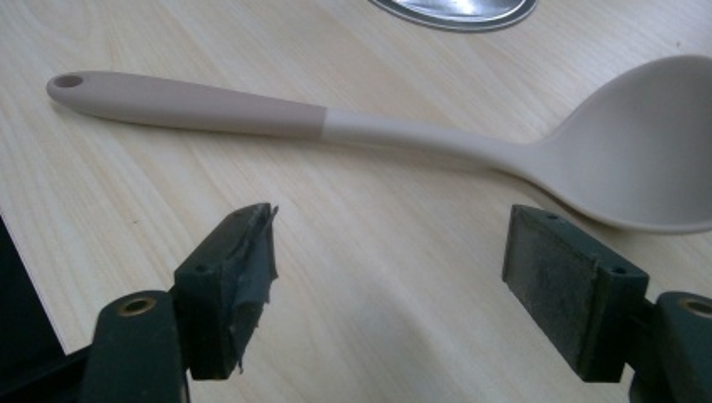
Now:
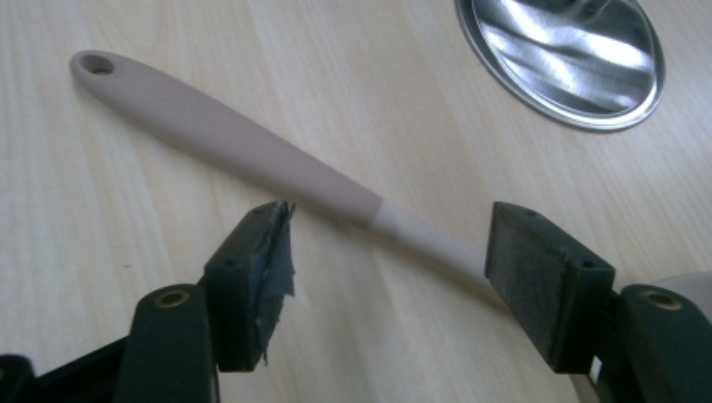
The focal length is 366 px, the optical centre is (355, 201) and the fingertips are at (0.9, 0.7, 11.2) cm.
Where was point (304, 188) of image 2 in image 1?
[260, 119]
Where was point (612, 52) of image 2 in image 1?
out of view
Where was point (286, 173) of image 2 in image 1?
[243, 112]
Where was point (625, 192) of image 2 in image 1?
[537, 64]
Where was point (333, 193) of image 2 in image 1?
[286, 117]
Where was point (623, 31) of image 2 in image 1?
out of view
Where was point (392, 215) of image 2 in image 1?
[339, 118]
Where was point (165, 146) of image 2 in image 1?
[141, 130]
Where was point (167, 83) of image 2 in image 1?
[128, 79]
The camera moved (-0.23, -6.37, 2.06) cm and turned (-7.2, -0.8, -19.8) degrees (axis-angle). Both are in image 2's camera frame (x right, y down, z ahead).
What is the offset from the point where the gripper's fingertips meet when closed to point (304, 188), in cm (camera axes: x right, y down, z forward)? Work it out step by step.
In image 1: (260, 119)
Lens distortion: small
Without the rotation = (260, 119) rotated by (7.2, 0.8, 19.8) degrees = (304, 42)
Disparity in y = 42 − 188 = -146 px
Pixels from centre = 42 − 201 = -159 px
Depth = (focal length × move down − pixels from centre × move ahead) / disparity = (366 × (-6.37) − (-159) × 2.06) / (-146) = (-2331.42 − (-327.54)) / (-146) = -2003.88 / (-146) = 13.7 cm
Right of the camera = (x − centre x) × depth / focal length = (304 − 355) × 13.7 / 366 = -1.9 cm
Down from the camera = (y − centre y) × depth / focal length = (188 − 201) × 13.7 / 366 = -0.5 cm
From the fingertips = (right, down, depth) − fingertips = (-1.9, -0.5, 13.7) − (0.9, 0.7, 11.2) = (-2.8, -1.2, 2.5) cm
Between the fingers? no
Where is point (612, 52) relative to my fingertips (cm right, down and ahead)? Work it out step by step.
In image 1: out of view, so can't triangulate
Depth ≈ 21.6 cm
Right of the camera ≈ 15.3 cm
Down from the camera ≈ -8.9 cm
From the fingertips = (right, down, depth) − fingertips = (15.3, -8.9, 21.6) − (0.9, 0.7, 11.2) = (14.4, -9.6, 10.4) cm
Between the fingers? no
